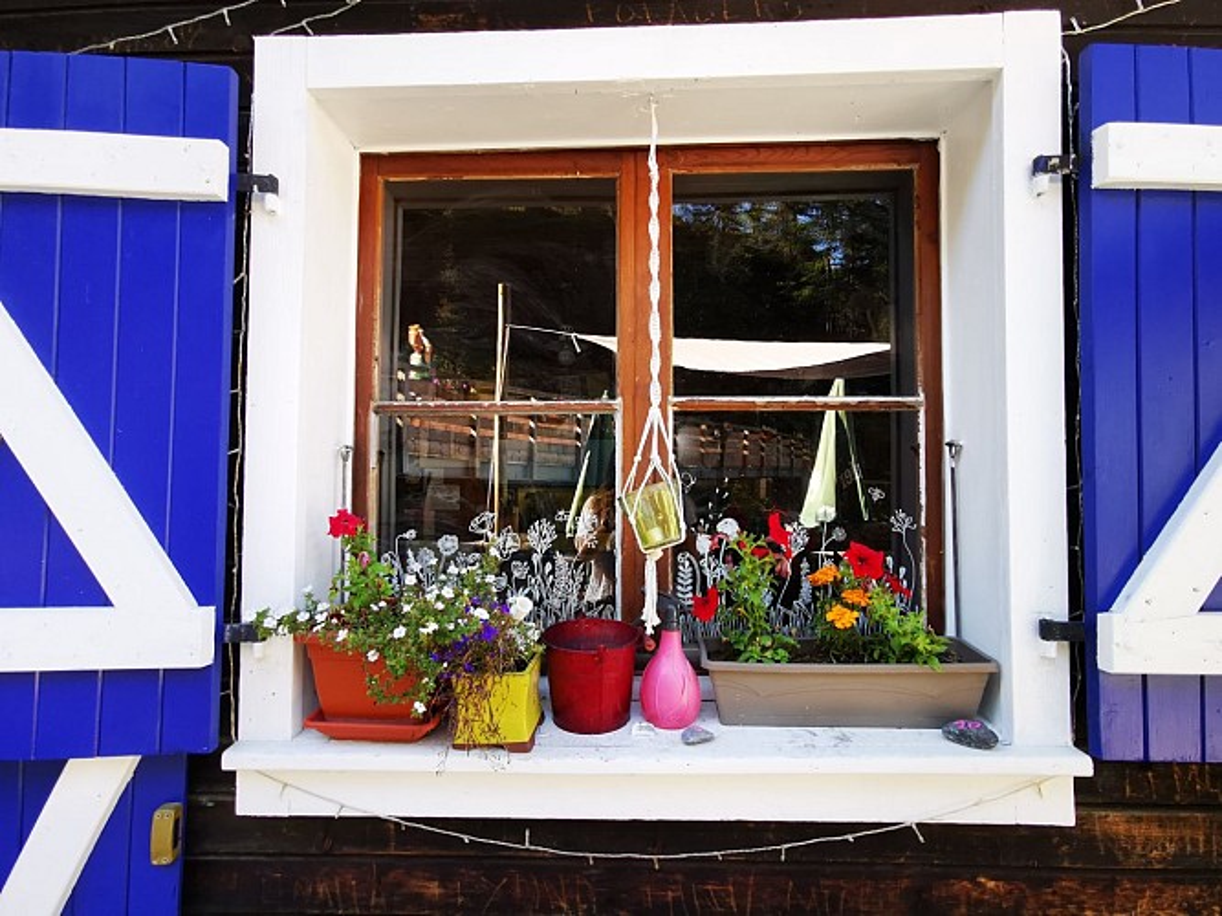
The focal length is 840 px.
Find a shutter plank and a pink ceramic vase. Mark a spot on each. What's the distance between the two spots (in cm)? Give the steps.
Shutter plank: pixel (1107, 398), depth: about 112.3 cm
Pink ceramic vase: pixel (669, 682), depth: about 121.4 cm
Difference in the image plane: about 70.3 cm
Depth difference = 121.4 - 112.3 = 9.1 cm
Straight-line distance = sqrt(difference in the image plane^2 + depth difference^2) = sqrt(70.3^2 + 9.1^2) = 70.9 cm
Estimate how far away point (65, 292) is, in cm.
115.1
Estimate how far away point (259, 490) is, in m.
1.208
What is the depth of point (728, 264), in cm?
143.1
